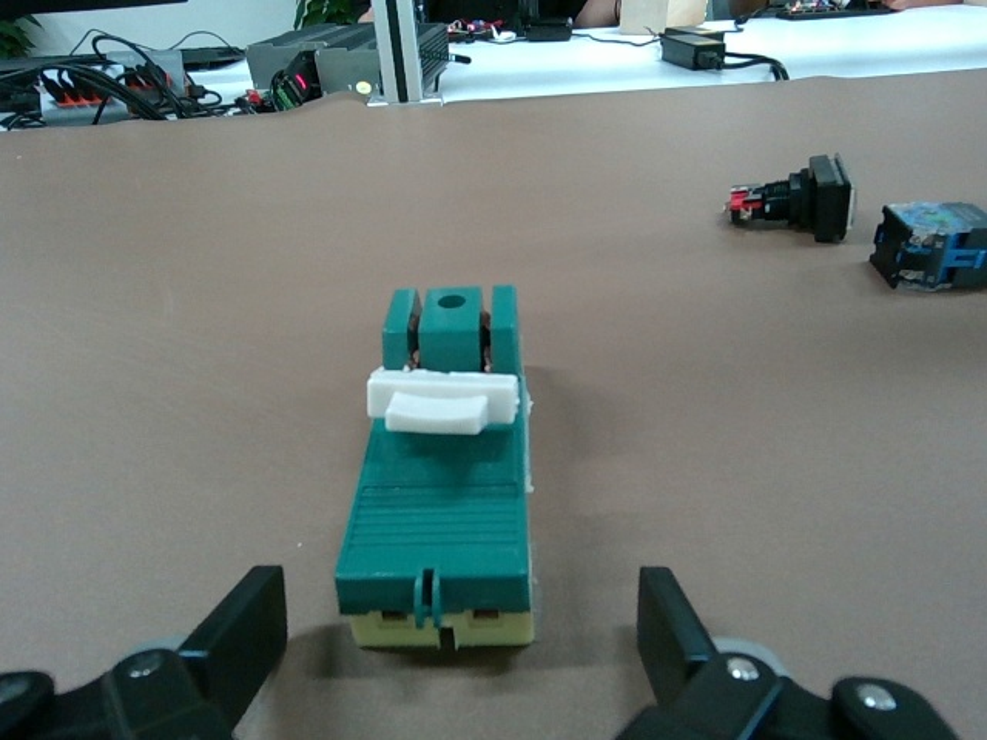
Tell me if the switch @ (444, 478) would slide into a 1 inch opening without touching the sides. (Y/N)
N
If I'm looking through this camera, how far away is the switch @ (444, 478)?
about 5.9 inches
